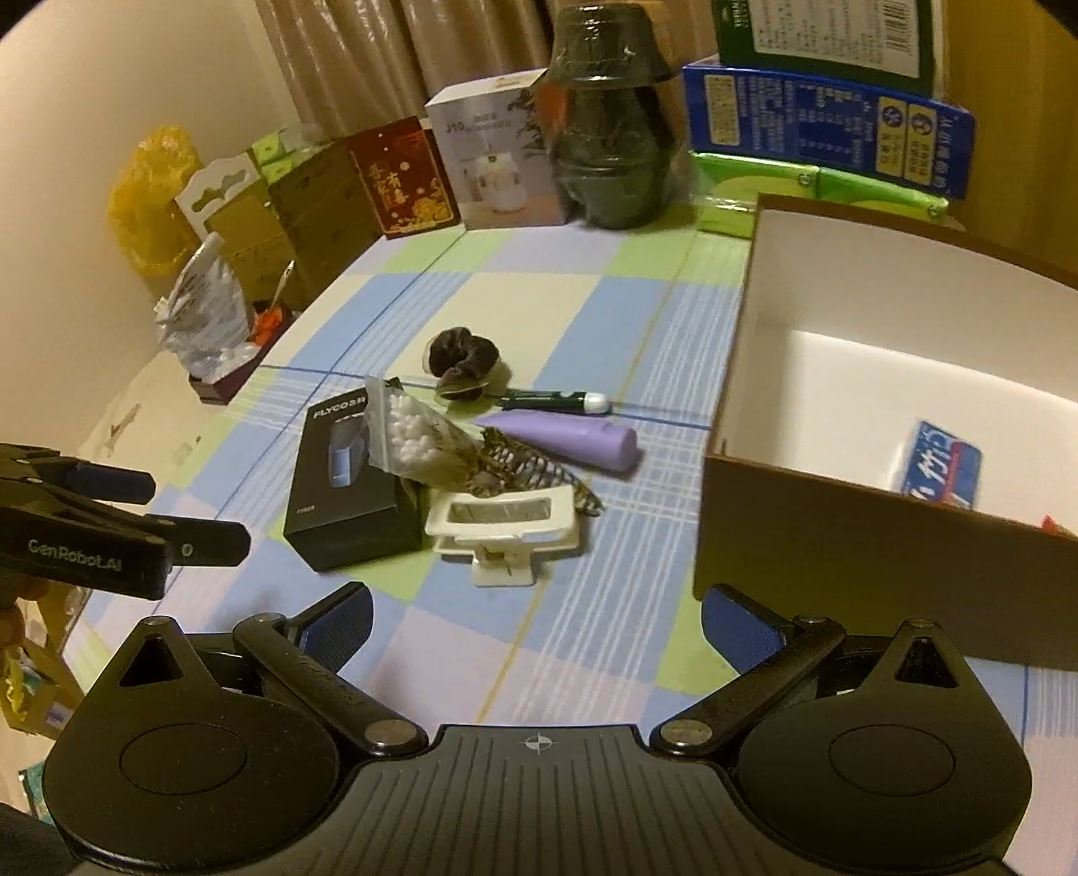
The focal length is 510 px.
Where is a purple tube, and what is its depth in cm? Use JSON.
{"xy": [581, 439], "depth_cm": 30.9}
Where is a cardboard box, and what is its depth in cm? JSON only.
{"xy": [874, 323], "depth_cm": 31.5}
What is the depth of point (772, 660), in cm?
7.3
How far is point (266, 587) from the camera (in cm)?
31.4
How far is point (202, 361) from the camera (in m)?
1.011
